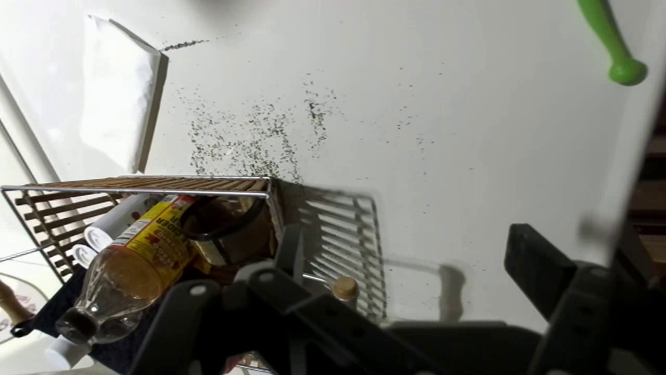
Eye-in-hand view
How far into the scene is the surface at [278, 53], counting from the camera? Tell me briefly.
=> In this image, the depth of the surface at [278, 53] is roughly 35.3 cm.
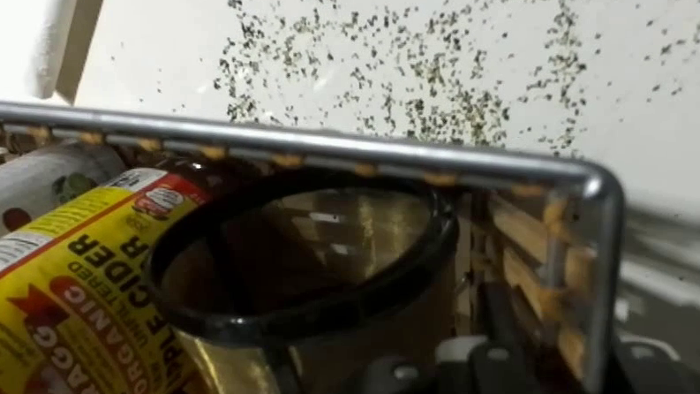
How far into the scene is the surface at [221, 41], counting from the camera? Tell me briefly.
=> In this image, the depth of the surface at [221, 41] is roughly 24.3 cm.
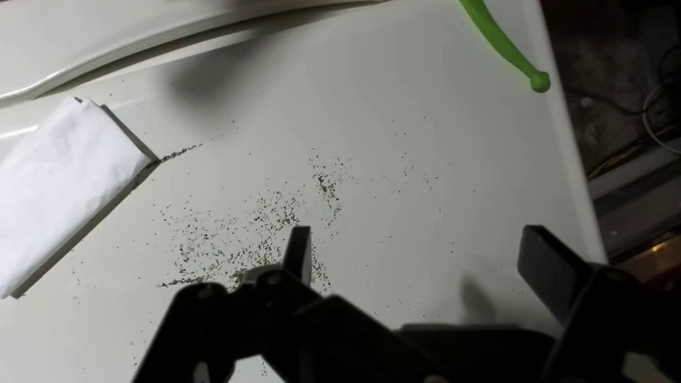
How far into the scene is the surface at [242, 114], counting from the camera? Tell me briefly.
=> In this image, the depth of the surface at [242, 114] is roughly 36.8 cm.
